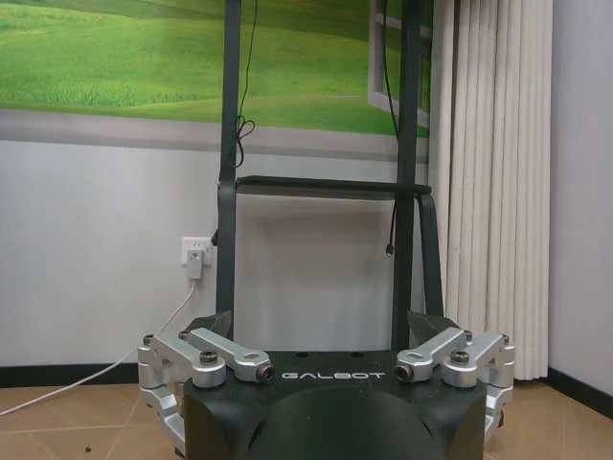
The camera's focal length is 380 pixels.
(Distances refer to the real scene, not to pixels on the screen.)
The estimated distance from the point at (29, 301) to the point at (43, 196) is 292 millimeters.
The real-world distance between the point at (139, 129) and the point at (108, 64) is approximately 197 millimeters.
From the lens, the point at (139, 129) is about 1064 millimeters away.
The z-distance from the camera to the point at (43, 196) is 1027 millimeters.
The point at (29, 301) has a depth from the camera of 1028 millimeters.
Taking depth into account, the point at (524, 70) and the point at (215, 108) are 923 millimeters apart.
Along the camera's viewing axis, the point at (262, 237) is 1135 millimeters out.
